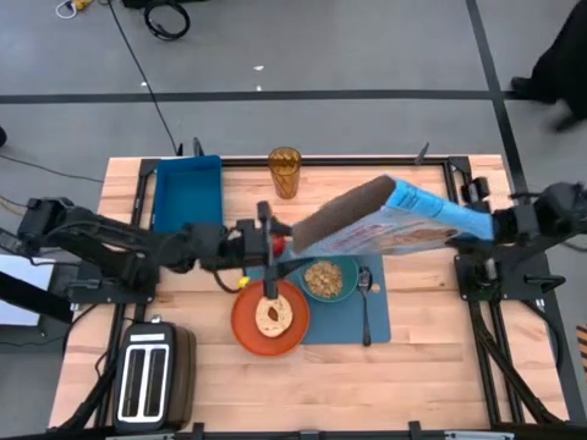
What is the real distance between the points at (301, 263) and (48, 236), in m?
0.436
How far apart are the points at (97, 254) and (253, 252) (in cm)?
38.9
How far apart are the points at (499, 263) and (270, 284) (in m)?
0.383
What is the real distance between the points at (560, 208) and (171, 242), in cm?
66.4
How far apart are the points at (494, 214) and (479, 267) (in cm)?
9.7
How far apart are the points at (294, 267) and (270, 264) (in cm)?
4.5
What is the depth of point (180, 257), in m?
0.716
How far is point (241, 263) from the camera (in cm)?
71.3
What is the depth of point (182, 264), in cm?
69.1
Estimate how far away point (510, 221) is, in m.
0.631
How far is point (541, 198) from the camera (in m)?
0.651
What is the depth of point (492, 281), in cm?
65.2
